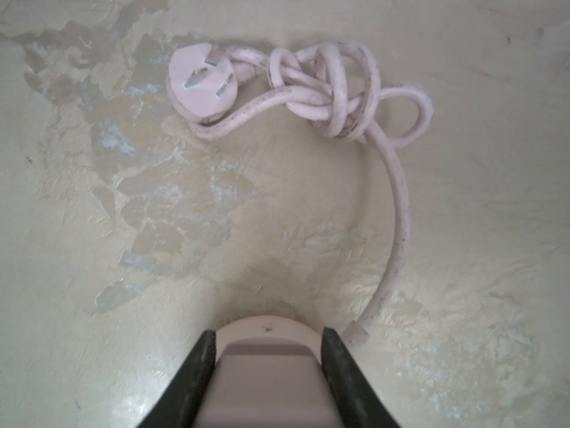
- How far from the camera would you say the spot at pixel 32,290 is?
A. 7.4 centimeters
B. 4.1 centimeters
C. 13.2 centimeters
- C. 13.2 centimeters
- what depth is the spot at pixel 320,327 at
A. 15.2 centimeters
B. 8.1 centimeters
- A. 15.2 centimeters
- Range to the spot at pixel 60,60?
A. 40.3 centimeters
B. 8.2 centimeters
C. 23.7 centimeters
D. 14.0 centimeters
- D. 14.0 centimeters
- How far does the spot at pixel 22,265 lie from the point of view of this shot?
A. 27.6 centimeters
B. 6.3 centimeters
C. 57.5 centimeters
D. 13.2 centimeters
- D. 13.2 centimeters
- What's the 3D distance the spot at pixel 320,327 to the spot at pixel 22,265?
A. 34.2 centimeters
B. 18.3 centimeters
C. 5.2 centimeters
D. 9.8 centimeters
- B. 18.3 centimeters
